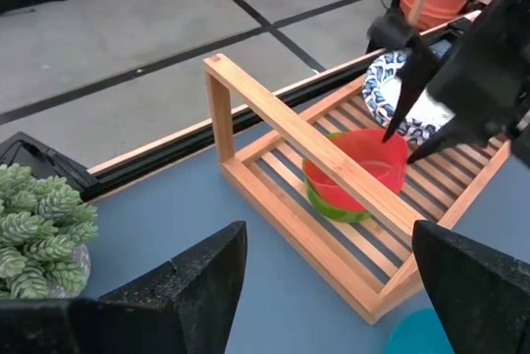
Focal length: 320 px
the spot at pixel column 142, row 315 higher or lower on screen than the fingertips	lower
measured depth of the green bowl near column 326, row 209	362 mm
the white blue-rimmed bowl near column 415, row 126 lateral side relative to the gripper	right
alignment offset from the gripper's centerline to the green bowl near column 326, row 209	right by 16 mm and down by 100 mm
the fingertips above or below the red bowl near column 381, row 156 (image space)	below
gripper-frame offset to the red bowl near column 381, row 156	right by 82 mm, down by 47 mm and forward by 265 mm
